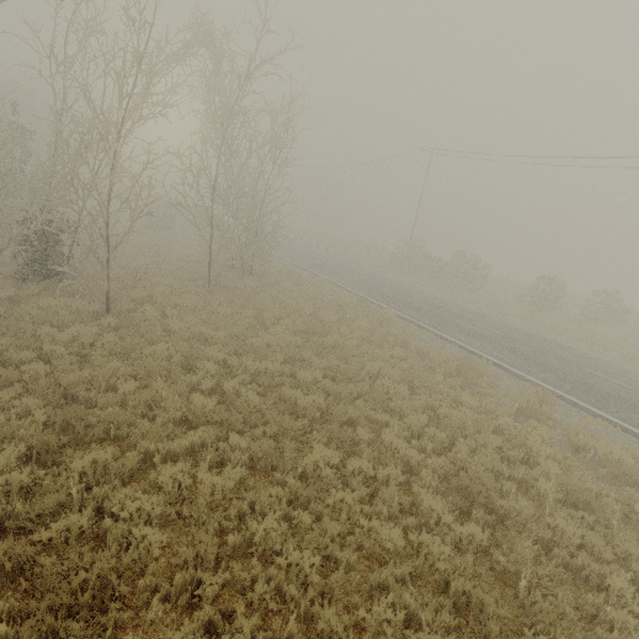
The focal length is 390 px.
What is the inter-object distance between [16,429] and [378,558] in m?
6.50

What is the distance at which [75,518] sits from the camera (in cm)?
506

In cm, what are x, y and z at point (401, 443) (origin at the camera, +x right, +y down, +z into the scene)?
(170, 255, 828)

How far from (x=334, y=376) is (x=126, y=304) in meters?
7.93

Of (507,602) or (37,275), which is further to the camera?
(37,275)

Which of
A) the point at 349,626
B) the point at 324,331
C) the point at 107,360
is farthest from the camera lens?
the point at 324,331

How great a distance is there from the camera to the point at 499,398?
12.0 m

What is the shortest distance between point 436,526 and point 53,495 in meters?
5.70

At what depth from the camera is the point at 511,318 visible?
25.3 meters

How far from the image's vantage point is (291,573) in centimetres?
522

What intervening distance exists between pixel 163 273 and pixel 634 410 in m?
19.9

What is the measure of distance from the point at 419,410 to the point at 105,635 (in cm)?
739

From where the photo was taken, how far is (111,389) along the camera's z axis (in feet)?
30.0

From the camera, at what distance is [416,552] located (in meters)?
6.31

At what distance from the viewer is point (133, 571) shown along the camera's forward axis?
5.22 meters

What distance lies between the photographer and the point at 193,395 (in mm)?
8580

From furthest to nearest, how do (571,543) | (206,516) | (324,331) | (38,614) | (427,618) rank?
(324,331), (571,543), (206,516), (427,618), (38,614)

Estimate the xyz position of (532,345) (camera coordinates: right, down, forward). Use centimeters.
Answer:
(975, 115, 1817)

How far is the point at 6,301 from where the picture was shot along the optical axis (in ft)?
39.8

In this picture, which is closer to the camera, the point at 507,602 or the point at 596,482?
the point at 507,602

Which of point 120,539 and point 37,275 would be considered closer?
point 120,539

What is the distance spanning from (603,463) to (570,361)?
27.7 ft

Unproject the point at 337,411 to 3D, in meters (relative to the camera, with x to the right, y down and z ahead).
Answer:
(0.43, 2.13, 9.27)
